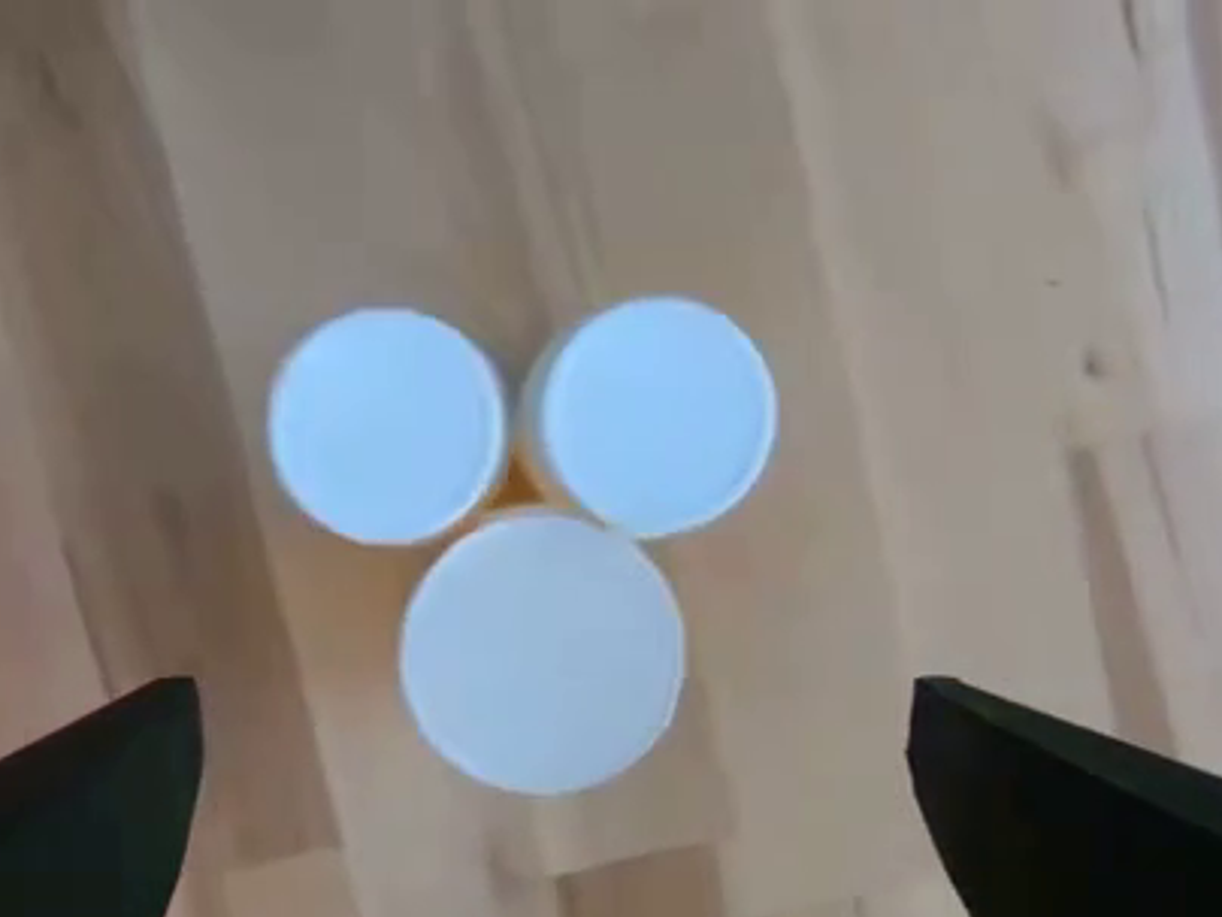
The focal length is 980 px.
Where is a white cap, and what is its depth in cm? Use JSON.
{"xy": [542, 618], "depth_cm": 15.3}
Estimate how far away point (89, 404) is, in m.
0.22
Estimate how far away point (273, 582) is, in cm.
21.9
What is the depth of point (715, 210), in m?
0.21
